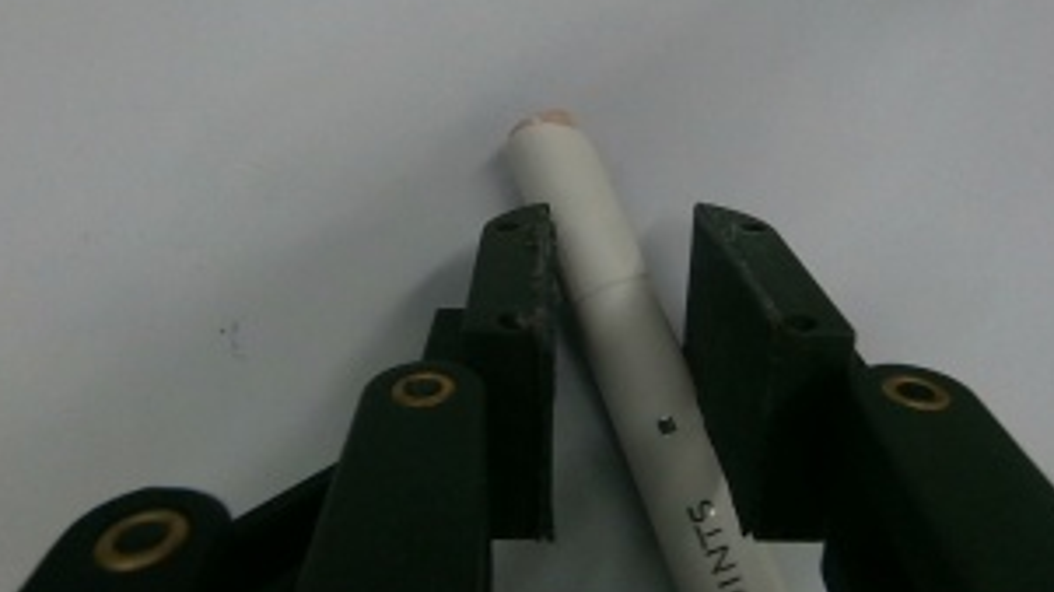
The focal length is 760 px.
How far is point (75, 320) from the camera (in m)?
0.114
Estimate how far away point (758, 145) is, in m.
0.125
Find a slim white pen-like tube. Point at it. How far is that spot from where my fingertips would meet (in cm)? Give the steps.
Where the fingertips would meet: pixel (621, 268), depth ≈ 11.4 cm
Slim white pen-like tube: pixel (723, 576), depth ≈ 8.2 cm
Ahead = object depth - fingertip depth = 8.2 - 11.4 = -3.2 cm
Right of the fingertips ≈ 0.8 cm
Down from the fingertips ≈ 3.1 cm
Straight-line distance = sqrt(ahead^2 + right^2 + down^2) = sqrt((-3.2)^2 + 0.8^2 + 3.1^2) = 4.5 cm
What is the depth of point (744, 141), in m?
0.125
